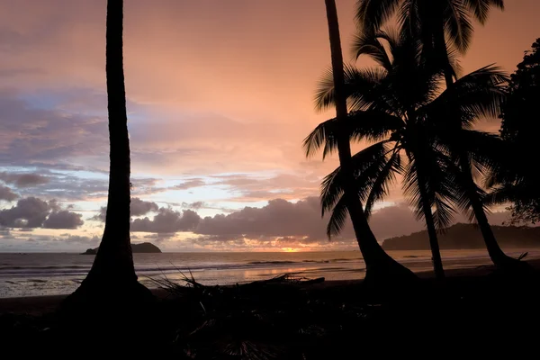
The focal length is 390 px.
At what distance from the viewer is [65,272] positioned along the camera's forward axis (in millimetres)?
31344

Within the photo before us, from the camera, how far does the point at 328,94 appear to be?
1448cm

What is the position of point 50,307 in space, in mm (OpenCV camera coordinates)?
(-5365, 3118, 9578)

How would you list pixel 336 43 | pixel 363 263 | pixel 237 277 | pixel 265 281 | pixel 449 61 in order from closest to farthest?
pixel 265 281, pixel 336 43, pixel 449 61, pixel 237 277, pixel 363 263

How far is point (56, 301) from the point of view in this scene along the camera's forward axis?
11.2 metres

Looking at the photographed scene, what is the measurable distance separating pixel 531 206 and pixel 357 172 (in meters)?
8.20

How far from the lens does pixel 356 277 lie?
21.8 metres

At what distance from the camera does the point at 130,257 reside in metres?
8.24

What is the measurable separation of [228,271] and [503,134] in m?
24.8

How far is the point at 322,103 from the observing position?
1475 cm

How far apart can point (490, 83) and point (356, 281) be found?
365 inches

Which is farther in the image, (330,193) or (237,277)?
(237,277)

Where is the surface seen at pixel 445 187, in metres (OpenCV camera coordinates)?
(6.12, 0.27, 13.61)

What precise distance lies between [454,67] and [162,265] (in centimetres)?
4833

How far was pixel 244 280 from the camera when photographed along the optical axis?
22297mm

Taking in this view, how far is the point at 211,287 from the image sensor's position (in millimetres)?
7074

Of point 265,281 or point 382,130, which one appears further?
point 382,130

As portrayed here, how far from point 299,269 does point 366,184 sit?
22504 mm

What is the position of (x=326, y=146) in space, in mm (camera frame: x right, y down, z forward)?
(2026, -1216, 14094)

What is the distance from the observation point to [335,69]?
1214cm

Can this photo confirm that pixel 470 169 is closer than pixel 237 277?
Yes

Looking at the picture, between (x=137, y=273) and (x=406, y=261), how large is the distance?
31.2 meters

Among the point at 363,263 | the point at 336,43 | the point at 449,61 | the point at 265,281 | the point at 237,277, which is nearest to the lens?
the point at 265,281
